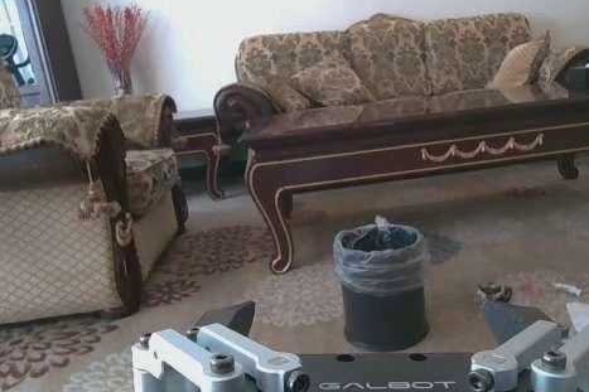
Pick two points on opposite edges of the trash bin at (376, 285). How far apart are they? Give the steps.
Actual size ≈ 20.2 cm
Opposite edges: (341, 289), (423, 280)
Size in the image = √((423 − 341)² + (289 − 280)²) = 82 px
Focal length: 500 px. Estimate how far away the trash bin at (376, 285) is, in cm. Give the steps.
Depth = focal length × actual size ÷ size in the image = 500 × 20.2 ÷ 82 = 123.2 cm
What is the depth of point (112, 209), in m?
1.356
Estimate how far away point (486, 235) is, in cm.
195.9
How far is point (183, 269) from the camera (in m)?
1.937
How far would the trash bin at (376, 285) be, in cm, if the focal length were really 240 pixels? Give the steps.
Depth = focal length × actual size ÷ size in the image = 240 × 20.2 ÷ 82 = 59.1 cm
